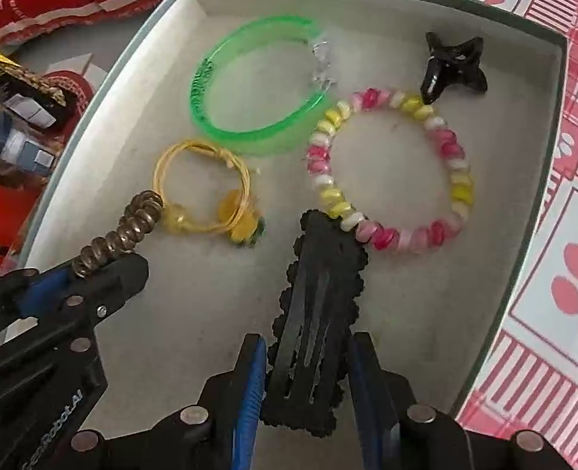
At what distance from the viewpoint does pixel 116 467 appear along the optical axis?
62 mm

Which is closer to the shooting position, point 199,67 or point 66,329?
point 66,329

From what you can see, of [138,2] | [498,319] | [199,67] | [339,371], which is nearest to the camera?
[498,319]

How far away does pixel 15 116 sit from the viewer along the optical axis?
0.45 metres

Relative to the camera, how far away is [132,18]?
1.11m

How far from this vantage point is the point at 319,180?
0.467ft

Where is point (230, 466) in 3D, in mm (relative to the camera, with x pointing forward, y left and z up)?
(64, 13, -47)

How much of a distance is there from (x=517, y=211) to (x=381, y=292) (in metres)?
0.06

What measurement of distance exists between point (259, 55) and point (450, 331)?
15.8cm

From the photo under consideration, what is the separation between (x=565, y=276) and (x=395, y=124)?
0.308 ft

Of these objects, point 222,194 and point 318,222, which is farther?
point 222,194

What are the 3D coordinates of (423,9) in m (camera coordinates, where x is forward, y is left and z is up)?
(0.133, -0.058, 0.101)

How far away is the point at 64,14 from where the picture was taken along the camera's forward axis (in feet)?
3.51

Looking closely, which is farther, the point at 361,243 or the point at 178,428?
the point at 361,243

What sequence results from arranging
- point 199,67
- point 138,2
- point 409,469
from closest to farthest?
point 409,469, point 199,67, point 138,2

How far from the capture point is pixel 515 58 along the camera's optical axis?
12.2cm

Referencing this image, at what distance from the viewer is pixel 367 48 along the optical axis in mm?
156

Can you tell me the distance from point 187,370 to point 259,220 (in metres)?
0.07

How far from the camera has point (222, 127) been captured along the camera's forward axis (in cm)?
17.2

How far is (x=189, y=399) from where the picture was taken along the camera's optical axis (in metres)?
0.15

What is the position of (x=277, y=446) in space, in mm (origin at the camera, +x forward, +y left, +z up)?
(130, 5, -84)

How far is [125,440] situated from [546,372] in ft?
0.47

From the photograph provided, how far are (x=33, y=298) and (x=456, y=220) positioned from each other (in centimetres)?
17.4
